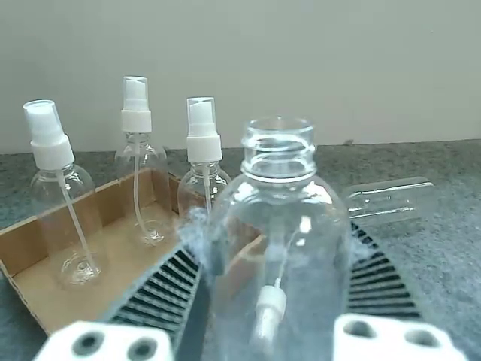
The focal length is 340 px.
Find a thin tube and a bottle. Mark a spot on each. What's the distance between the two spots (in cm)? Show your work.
Thin tube: pixel (61, 178), depth ≈ 23.0 cm
Bottle: pixel (64, 203), depth ≈ 23.9 cm
Offset across the image ≈ 1.8 cm
Depth offset = 23.9 − 23.0 = 0.9 cm
Straight-line distance = √(offset across the image² + depth offset²) = √(1.8² + 0.9²) = 2.0 cm
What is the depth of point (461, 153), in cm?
49.8
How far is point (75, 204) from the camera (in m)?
0.24
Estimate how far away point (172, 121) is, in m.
0.45
